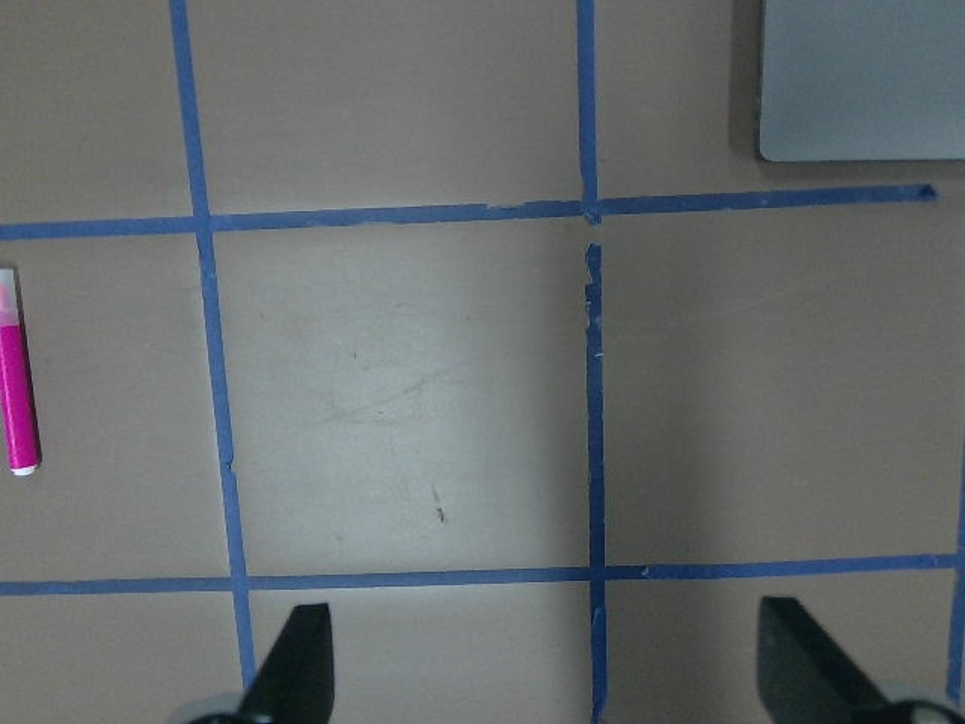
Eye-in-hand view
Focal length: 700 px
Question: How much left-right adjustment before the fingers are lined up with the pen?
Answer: left 314 mm

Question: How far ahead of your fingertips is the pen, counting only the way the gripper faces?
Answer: about 284 mm

